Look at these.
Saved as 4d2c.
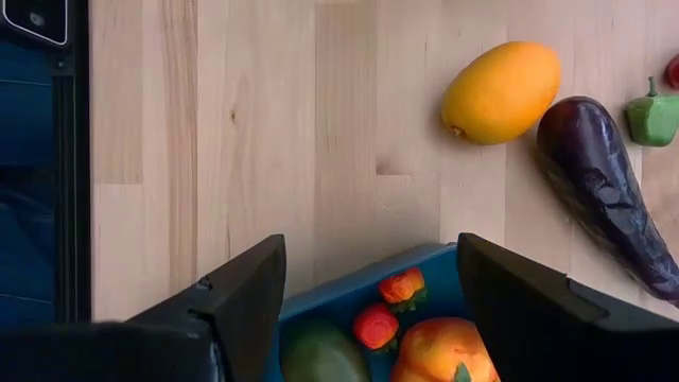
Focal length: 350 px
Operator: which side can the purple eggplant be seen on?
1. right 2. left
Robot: 1.
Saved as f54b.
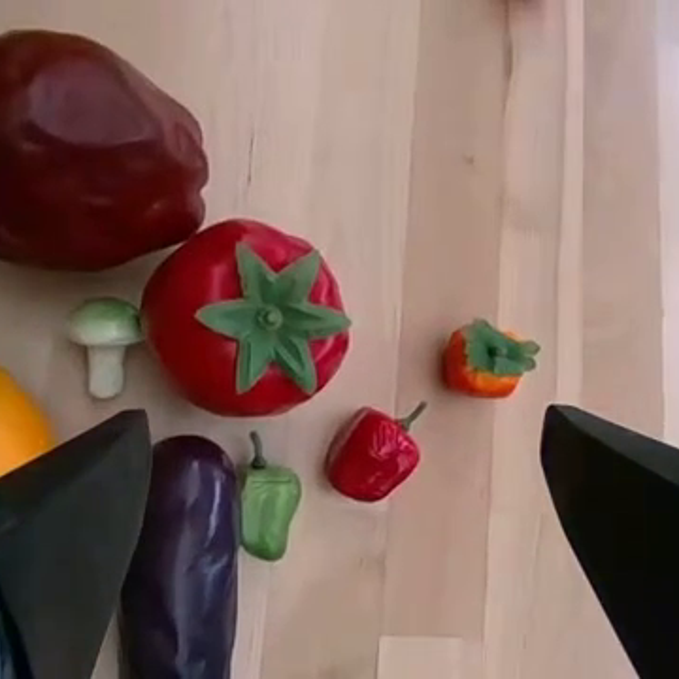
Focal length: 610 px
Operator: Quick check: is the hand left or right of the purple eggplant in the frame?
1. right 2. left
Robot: 1.
